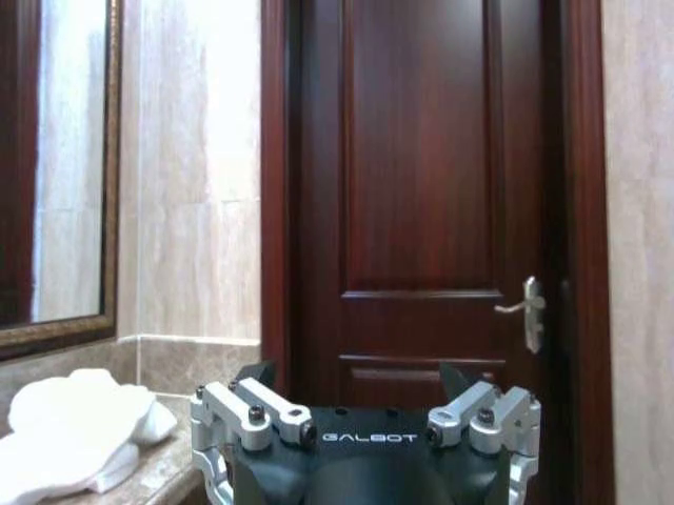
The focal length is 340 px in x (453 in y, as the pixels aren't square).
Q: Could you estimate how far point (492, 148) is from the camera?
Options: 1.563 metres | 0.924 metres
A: 0.924 metres
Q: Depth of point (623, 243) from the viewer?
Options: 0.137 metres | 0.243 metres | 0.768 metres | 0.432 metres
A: 0.768 metres
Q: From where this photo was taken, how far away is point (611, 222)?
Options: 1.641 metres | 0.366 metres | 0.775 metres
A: 0.775 metres
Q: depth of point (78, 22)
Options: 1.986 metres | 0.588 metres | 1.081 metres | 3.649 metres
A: 1.081 metres
